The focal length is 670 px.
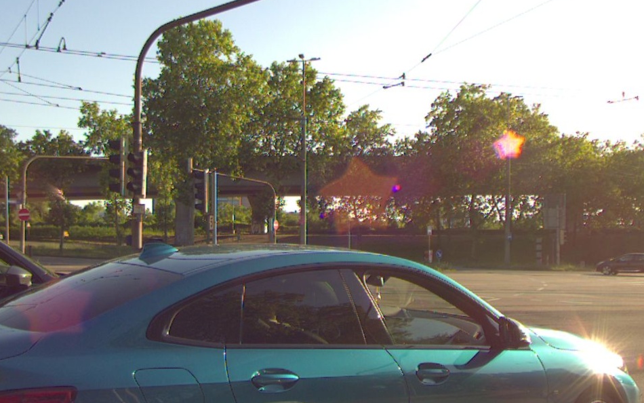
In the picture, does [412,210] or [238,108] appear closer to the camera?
[238,108]

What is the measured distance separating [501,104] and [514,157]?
5373mm

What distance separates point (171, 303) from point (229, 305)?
14.6 inches

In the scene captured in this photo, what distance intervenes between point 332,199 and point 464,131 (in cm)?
1663

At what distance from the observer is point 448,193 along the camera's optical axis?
70.4 m

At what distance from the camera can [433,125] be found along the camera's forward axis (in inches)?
2905

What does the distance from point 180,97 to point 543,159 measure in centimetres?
3924

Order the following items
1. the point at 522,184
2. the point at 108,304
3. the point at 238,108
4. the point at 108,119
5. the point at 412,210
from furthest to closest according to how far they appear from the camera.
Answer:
the point at 412,210 > the point at 522,184 > the point at 108,119 > the point at 238,108 > the point at 108,304

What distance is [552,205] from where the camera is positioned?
5888 centimetres

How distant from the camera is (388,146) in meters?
78.5

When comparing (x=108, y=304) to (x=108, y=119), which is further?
(x=108, y=119)

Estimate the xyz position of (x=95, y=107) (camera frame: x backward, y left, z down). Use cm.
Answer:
(-5215, 1810, -725)

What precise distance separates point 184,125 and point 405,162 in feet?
127

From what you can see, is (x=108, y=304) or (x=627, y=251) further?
(x=627, y=251)

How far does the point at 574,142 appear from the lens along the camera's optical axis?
7336 centimetres

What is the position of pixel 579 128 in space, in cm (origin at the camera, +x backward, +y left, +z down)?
(-7404, -2652, -719)

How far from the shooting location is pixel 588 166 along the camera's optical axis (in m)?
75.6

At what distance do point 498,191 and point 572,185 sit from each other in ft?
23.8

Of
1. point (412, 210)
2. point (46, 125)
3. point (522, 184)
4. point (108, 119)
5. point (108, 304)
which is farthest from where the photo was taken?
point (412, 210)

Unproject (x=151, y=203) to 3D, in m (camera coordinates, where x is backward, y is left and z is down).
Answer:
(-69.12, 18.11, 0.23)

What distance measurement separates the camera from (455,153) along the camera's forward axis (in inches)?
2786

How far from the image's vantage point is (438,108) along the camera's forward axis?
7672 centimetres

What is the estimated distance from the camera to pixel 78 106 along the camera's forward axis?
168ft
